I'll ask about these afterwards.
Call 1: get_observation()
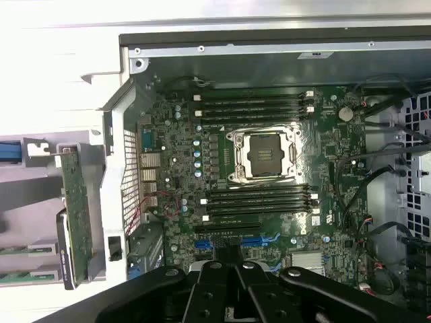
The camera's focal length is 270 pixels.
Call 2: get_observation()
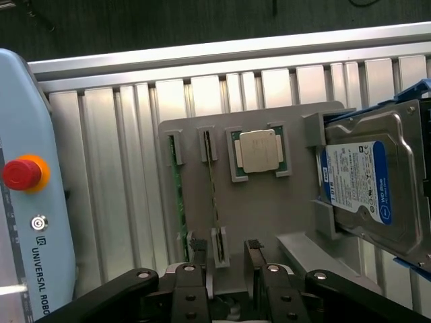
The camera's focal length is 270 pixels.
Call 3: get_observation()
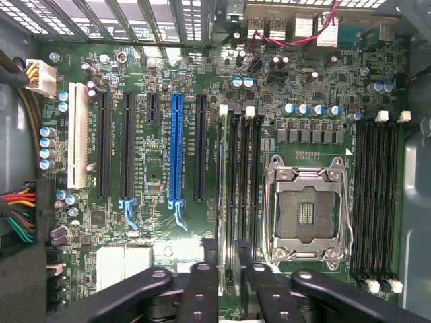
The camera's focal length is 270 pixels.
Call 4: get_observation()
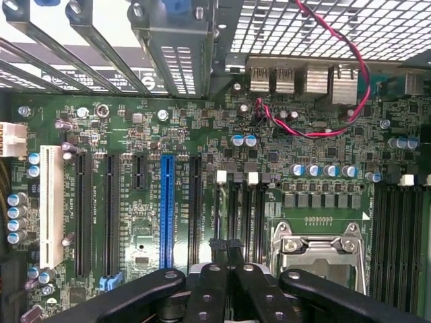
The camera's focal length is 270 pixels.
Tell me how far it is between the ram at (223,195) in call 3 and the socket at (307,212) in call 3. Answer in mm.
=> approx. 75 mm
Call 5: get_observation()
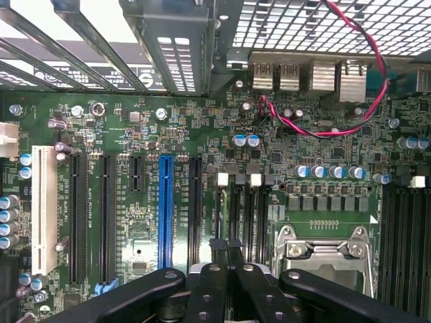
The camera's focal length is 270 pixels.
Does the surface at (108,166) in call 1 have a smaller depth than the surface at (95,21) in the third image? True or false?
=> false
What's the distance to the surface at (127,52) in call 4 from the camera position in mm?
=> approx. 114 mm
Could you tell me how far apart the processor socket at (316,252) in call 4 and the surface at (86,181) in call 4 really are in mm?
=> approx. 178 mm
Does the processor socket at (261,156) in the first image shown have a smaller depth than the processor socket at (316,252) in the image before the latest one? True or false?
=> false
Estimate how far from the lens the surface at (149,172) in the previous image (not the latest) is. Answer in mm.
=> approx. 197 mm
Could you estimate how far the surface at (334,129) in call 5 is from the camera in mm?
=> approx. 183 mm
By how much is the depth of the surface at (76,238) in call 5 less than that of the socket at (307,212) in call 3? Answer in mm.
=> 54 mm
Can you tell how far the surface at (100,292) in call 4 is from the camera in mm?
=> approx. 199 mm
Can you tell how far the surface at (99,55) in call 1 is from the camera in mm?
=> approx. 205 mm
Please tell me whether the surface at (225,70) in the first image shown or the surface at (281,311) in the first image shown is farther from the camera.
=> the surface at (225,70) in the first image shown
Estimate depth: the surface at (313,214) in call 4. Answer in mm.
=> approx. 205 mm
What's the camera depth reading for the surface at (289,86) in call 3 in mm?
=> approx. 234 mm
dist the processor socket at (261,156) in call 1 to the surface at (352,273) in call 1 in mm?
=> approx. 211 mm
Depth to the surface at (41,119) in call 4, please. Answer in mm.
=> approx. 192 mm
